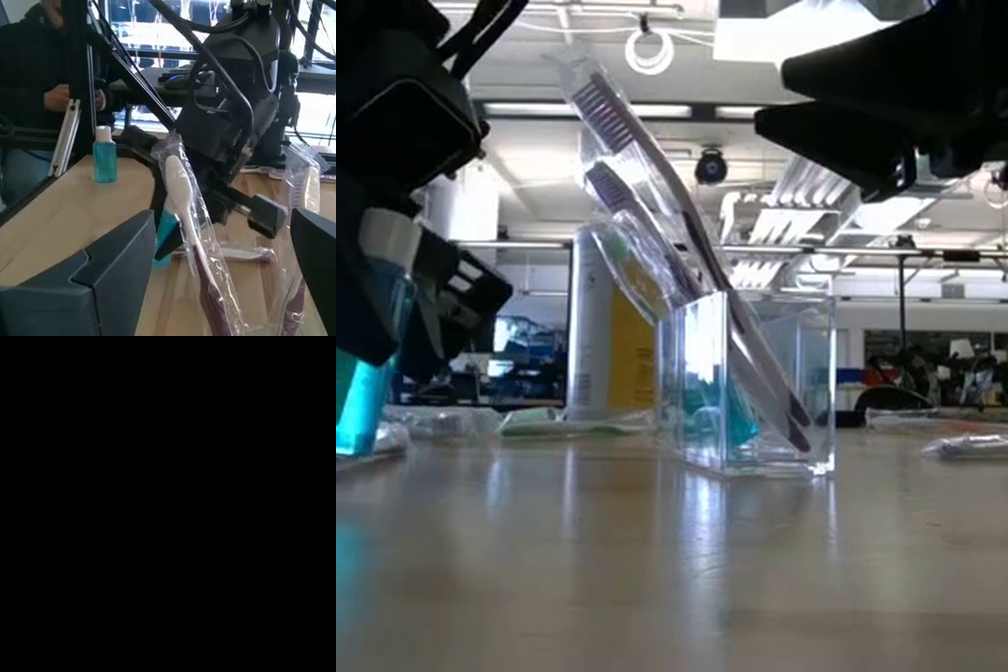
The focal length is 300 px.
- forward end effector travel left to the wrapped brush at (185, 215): 6.0 centimeters.
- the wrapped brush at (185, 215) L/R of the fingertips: Left.
